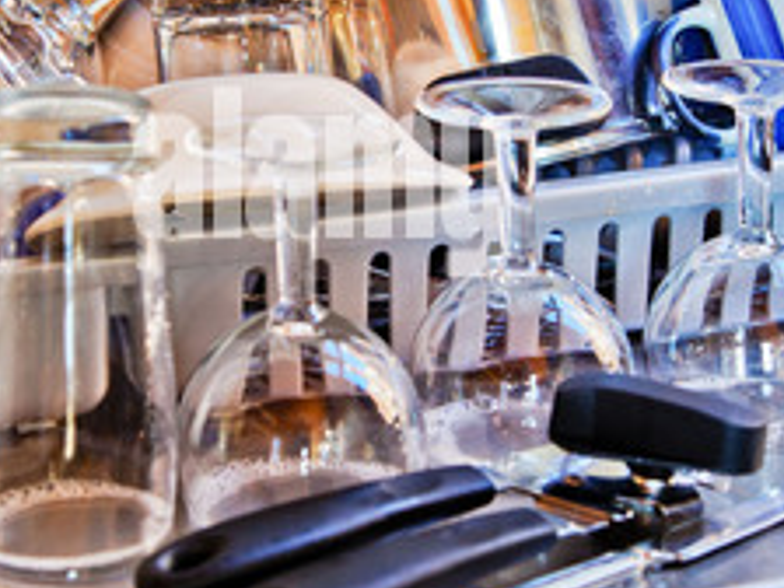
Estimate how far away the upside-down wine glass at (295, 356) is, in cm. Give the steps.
Edges: (295, 120), (295, 498)
Actual span: about 16.0 cm
Span in the image = 498 - 120 = 378 px
Focal length: about 1770 px
Distance = focal length * actual span / span in the image = 1770 * 16.0 / 378 = 74.9 cm
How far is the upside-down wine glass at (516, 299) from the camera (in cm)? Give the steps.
Edges: (519, 76), (519, 479)
Actual span: about 18.0 cm
Span in the image = 479 - 76 = 403 px
Distance = focal length * actual span / span in the image = 1770 * 18.0 / 403 = 79.1 cm
